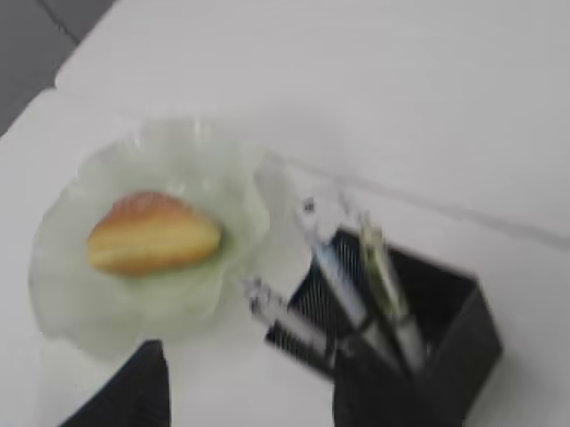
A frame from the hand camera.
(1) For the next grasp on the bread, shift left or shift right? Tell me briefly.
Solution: That's left.
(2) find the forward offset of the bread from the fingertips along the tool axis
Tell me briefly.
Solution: Looks like 26.6 cm.
